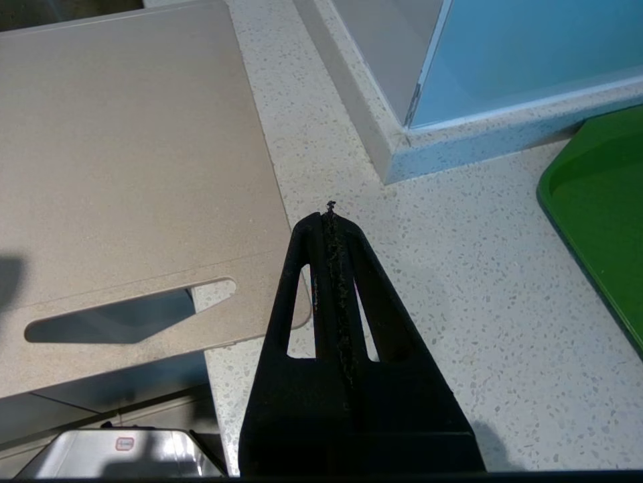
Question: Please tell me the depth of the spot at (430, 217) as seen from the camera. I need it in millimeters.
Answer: 366 millimeters

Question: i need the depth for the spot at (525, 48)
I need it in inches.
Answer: 12.0 inches

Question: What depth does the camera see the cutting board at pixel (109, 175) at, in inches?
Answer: 14.3 inches

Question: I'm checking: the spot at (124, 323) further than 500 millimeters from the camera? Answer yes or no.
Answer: No

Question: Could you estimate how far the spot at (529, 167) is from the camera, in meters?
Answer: 0.395 meters

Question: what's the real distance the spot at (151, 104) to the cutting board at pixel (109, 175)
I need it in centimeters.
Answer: 8.7 centimeters

